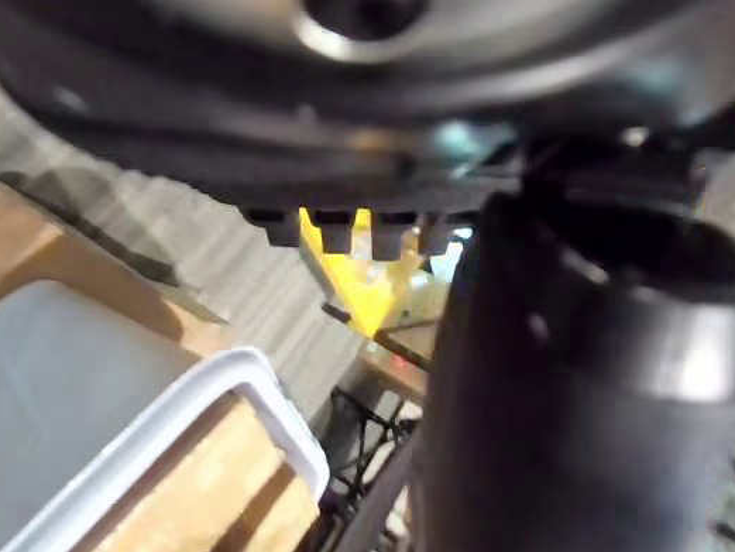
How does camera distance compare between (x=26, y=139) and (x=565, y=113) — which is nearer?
(x=565, y=113)

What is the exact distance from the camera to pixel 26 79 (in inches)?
1.89

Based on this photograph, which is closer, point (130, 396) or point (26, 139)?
point (130, 396)

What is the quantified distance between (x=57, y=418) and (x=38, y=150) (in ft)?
1.72

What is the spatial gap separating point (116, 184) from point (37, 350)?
48.0cm

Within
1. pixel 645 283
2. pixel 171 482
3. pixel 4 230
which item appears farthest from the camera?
pixel 4 230

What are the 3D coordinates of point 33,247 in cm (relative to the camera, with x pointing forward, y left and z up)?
(50.0, 40.0, 3.3)

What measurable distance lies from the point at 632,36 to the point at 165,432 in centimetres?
35.4

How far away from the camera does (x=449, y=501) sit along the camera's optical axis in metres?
0.06

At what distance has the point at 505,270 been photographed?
5.2 centimetres

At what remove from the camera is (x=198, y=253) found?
1015 millimetres

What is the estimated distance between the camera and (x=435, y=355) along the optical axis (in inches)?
2.72

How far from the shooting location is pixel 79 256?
1.772 feet

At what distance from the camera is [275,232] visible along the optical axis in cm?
11.1

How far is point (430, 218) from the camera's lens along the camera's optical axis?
10.7 centimetres

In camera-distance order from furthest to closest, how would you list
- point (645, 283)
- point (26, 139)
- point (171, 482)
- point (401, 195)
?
point (26, 139) > point (171, 482) > point (401, 195) > point (645, 283)

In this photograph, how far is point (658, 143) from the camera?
0.05m

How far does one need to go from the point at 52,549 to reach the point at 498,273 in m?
0.37

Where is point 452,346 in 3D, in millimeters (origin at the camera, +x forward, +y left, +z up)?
(63, -13, -11)

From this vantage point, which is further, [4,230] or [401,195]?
[4,230]

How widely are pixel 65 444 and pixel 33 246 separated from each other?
295 mm

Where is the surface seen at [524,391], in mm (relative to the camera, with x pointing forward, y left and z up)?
(51, -19, -14)

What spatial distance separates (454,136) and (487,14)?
0.040 ft
